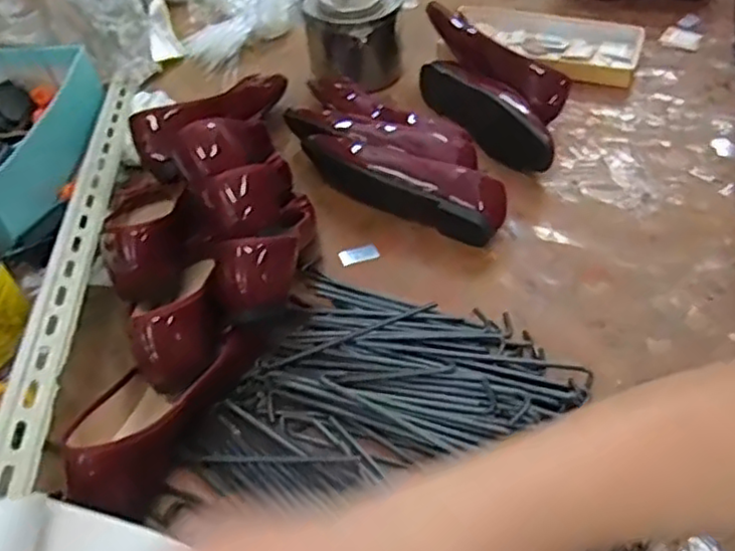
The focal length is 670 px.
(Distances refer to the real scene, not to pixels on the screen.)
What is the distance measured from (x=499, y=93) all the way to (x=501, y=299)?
11.21 inches

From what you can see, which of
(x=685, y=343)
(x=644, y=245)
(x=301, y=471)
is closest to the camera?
(x=301, y=471)

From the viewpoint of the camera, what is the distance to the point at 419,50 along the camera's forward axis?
1.036 metres

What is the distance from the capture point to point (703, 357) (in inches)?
23.63

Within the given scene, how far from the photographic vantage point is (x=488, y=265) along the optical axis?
2.374 feet

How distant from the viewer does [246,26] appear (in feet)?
3.346

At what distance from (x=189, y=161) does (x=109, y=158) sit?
0.193 m

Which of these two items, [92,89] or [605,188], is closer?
[605,188]

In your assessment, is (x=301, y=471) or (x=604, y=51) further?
(x=604, y=51)

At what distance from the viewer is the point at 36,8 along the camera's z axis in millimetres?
929

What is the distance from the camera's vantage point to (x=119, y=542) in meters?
0.479

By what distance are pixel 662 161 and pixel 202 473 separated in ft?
2.114

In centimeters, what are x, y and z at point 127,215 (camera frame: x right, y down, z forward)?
(-26.4, -6.6, 77.5)

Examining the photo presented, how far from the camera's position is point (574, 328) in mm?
653

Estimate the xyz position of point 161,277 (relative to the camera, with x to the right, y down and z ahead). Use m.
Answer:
(-0.201, 0.002, 0.687)

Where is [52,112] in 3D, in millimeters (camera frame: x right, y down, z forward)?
(-366, -192, 831)

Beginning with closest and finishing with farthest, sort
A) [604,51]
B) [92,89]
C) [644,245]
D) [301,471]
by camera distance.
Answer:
[301,471] < [644,245] < [92,89] < [604,51]

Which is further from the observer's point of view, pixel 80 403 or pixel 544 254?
pixel 544 254

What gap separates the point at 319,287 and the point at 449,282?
138 mm

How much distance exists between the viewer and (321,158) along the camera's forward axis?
30.94 inches

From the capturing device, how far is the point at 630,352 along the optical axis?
24.43 inches

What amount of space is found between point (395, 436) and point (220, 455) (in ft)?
0.482

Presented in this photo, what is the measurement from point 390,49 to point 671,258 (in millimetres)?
485
